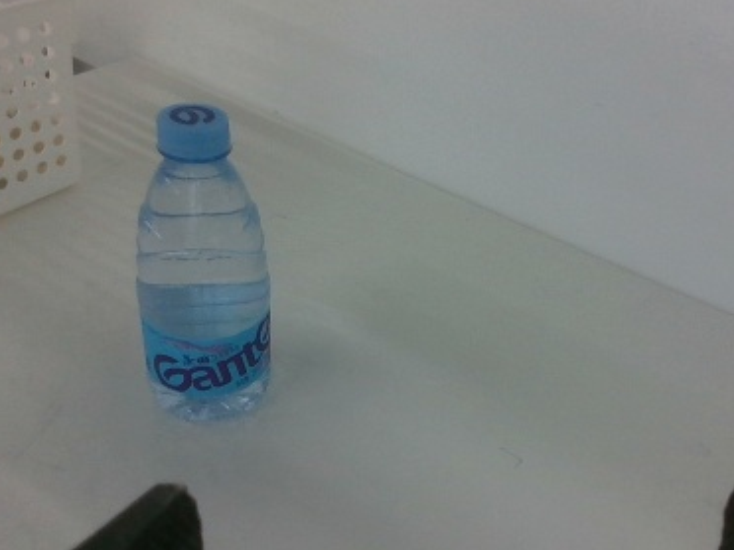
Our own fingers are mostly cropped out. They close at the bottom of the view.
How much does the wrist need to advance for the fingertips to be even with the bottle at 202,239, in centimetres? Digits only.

29.1

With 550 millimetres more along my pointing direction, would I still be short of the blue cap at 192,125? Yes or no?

no

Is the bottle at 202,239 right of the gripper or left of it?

left

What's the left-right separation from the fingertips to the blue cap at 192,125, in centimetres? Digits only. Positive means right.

-10.5

